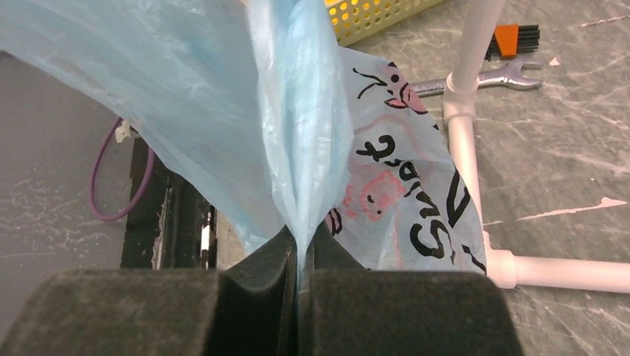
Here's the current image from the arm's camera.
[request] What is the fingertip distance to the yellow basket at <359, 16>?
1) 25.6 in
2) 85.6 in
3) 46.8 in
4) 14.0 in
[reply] 4) 14.0 in
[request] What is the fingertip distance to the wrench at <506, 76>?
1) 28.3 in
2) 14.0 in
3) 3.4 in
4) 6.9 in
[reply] 2) 14.0 in
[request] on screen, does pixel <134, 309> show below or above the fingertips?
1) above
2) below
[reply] 2) below
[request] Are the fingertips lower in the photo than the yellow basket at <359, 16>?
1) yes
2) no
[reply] 1) yes
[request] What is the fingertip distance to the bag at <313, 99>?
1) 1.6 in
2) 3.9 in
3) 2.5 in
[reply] 3) 2.5 in
